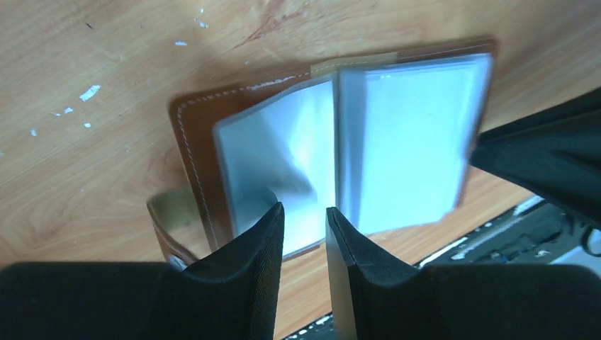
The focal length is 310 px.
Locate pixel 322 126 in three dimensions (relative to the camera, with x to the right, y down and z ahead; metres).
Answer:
(0.008, -0.022, 0.145)

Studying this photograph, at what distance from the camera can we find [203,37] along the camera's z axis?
114mm

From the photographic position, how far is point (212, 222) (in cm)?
16.0

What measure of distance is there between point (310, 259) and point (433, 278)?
17.3cm

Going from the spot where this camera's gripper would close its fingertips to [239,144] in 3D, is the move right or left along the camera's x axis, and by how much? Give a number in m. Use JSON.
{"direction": "left", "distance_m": 0.029}

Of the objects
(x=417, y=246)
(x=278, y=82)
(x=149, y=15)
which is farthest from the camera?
(x=417, y=246)

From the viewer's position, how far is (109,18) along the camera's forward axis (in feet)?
0.337

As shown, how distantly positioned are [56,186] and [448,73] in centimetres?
17.7

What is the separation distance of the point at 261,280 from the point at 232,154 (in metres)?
0.077

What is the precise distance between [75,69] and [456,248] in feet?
0.876

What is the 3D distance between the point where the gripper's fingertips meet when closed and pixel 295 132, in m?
0.038

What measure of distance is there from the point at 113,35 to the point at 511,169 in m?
0.181

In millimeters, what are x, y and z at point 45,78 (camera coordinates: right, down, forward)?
(-92, -33, 106)

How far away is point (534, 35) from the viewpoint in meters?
0.159

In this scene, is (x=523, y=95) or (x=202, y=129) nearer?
(x=202, y=129)

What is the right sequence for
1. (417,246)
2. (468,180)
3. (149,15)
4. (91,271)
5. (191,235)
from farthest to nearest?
1. (417,246)
2. (468,180)
3. (191,235)
4. (149,15)
5. (91,271)

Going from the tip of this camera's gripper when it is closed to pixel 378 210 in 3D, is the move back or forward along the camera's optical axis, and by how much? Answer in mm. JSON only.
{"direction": "forward", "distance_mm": 23}

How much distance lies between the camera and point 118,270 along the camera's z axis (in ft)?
0.111

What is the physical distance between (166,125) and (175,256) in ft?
0.227

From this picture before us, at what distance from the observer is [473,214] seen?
0.228 m

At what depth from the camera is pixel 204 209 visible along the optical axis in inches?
6.06

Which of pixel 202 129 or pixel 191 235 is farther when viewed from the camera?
pixel 191 235

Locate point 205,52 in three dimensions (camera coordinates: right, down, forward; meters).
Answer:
(-0.039, -0.047, 0.117)

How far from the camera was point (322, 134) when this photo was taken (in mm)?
147

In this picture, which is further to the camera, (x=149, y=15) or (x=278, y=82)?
(x=278, y=82)

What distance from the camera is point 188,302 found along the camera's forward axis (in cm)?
3.8

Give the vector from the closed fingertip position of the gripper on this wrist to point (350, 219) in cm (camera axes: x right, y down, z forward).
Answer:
(2.6, 0.8, 2.6)
